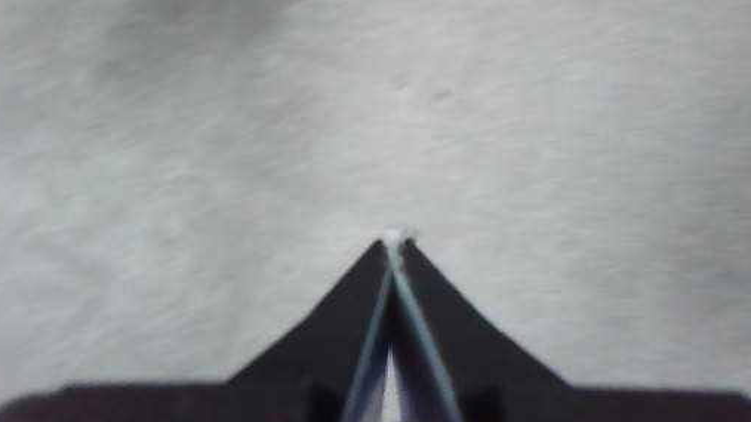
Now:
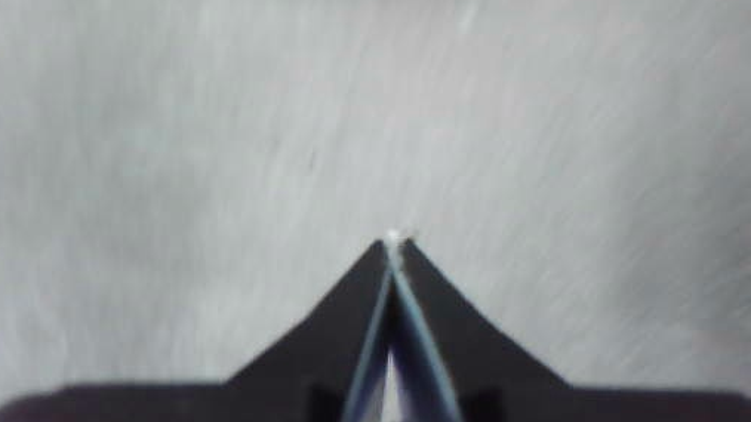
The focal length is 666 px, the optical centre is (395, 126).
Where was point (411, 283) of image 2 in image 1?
on the gripper
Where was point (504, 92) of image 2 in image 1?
[662, 35]
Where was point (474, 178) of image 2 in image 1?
[618, 127]
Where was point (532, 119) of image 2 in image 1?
[693, 67]
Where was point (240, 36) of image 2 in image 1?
out of view
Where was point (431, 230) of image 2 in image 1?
[563, 178]
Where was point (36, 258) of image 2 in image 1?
[170, 162]
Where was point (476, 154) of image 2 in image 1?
[622, 102]
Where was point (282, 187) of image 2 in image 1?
[408, 117]
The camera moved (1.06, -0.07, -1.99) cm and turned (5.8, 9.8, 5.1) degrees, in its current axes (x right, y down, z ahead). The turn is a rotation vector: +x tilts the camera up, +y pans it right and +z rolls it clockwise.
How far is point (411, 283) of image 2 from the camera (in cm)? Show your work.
Match in image 1: it moves with the camera, so can't triangulate
Depth by eye: about 10.7 cm
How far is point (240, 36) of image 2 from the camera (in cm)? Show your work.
Match in image 1: out of view, so can't triangulate
Depth by eye: about 43.8 cm
